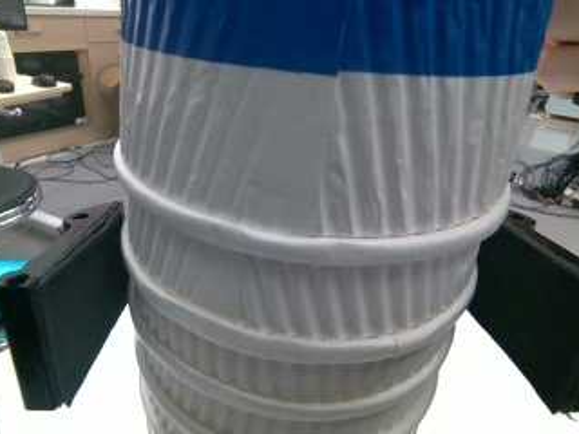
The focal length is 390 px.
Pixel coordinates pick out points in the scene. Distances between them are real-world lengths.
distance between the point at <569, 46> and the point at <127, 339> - 0.417 metres
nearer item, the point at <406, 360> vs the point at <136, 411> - The point at <406, 360>
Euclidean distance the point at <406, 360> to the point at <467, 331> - 0.472 metres
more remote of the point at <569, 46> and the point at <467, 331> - The point at <467, 331>
